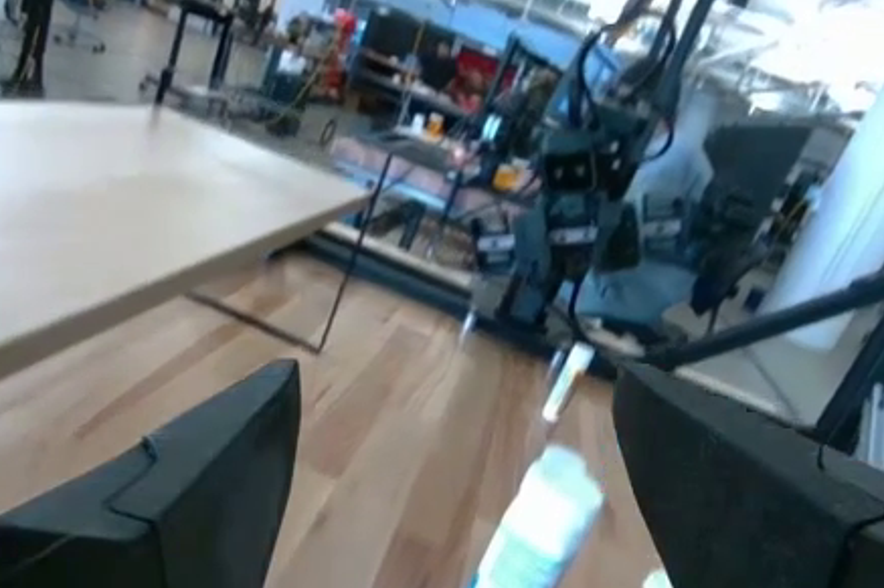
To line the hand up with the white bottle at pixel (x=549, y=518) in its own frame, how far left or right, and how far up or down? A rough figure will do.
6cm right, 16cm down
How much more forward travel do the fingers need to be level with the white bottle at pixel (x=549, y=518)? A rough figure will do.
17cm
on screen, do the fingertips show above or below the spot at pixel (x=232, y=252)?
below
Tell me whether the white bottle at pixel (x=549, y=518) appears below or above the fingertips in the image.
below
